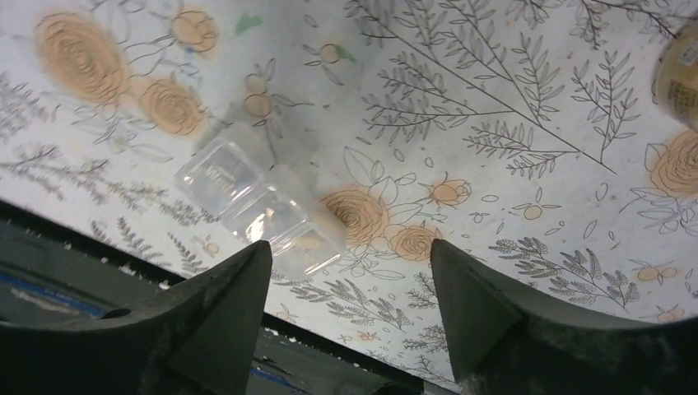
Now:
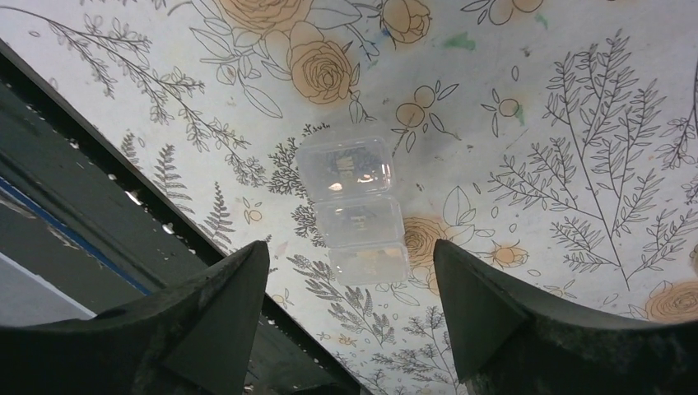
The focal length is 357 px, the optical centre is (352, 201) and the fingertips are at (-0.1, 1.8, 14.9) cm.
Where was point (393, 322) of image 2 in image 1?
[394, 303]
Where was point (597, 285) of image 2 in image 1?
[571, 182]
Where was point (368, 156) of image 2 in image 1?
[228, 158]
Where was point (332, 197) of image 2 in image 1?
[227, 207]
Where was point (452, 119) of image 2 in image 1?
[292, 91]
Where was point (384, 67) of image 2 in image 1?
[210, 77]
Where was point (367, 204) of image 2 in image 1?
[254, 202]
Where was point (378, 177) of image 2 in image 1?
[246, 173]
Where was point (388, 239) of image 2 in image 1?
[296, 224]
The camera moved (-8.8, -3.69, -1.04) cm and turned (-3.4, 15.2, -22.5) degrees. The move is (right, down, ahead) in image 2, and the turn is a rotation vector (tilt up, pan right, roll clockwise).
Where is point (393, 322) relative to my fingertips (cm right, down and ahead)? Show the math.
Same point in image 1: (394, 303)
Lens distortion: small
Without the rotation = (394, 303) rotated by (3.4, -15.2, 22.5) degrees = (263, 272)
Shift in x = 263 - 393 = -130 px
Pixels from centre = 263 - 352 = -89 px
Depth = (focal length * move right - pixels from centre * move ahead) / shift = (357 * (-8.8) - (-89) * (-1.04)) / (-130) = (-3141.6 - 92.56) / (-130) = -3234.16 / (-130) = 24.9 cm
Right of the camera = (x - centre x) * depth / focal length = (393 - 352) * 24.9 / 357 = 2.9 cm
Down from the camera = (y - centre y) * depth / focal length = (322 - 201) * 24.9 / 357 = 8.4 cm
Offset = (right, down, depth) - fingertips = (2.9, 8.4, 24.9) - (-0.1, 1.8, 14.9) = (3.0, 6.6, 10.0) cm
Between the fingers? no
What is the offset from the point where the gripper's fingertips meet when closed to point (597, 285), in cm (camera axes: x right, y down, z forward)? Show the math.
Same point in image 1: (571, 182)
Lens distortion: small
Without the rotation = (571, 182) rotated by (3.4, -15.2, 22.5) degrees = (454, 223)
Shift in x = 454 - 597 = -143 px
Pixels from centre = 454 - 352 = 102 px
Depth = (focal length * move right - pixels from centre * move ahead) / shift = (357 * (-8.8) - 102 * (-1.04)) / (-143) = (-3141.6 - (-106.08)) / (-143) = -3035.52 / (-143) = 21.2 cm
Right of the camera ≈ 14.7 cm
Down from the camera ≈ 5.0 cm
Offset = (right, down, depth) - fingertips = (14.7, 5.0, 21.2) - (-0.1, 1.8, 14.9) = (14.8, 3.2, 6.3) cm
Between the fingers? no
